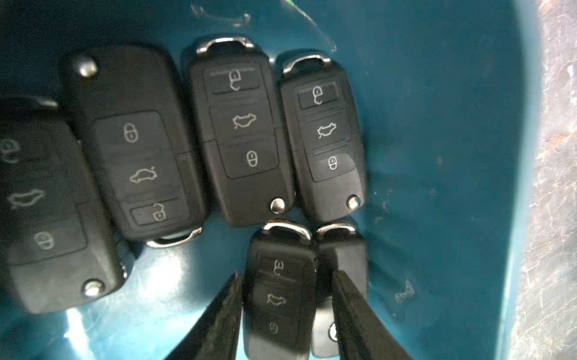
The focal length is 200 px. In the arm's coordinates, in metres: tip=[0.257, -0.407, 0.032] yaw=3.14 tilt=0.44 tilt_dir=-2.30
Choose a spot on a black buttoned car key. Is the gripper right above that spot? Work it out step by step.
Black buttoned car key: pixel (131, 125)
Where the gripper would land: (288, 286)
Gap right in the image ≈ -0.055 m
Gap up in the image ≈ 0.068 m
Image right, in the arm's axes = (cos(yaw), sin(yaw)) = (cos(3.14), sin(3.14)) = (-1.000, 0.002)
Image up, in the arm's axes = (-sin(yaw), cos(yaw)) = (-0.002, -1.000)
Move = gap right · image right + gap up · image up = -0.055 · (-1.000, 0.002) + 0.068 · (-0.002, -1.000) = (0.055, -0.068) m
Target = tip + move = (0.257, -0.407) + (0.055, -0.068) = (0.312, -0.475) m
Distance to move = √(0.055² + (-0.068)²) = 0.087 m
Lined up (within 0.02 m)? 0.087 ≥ 0.02, so no
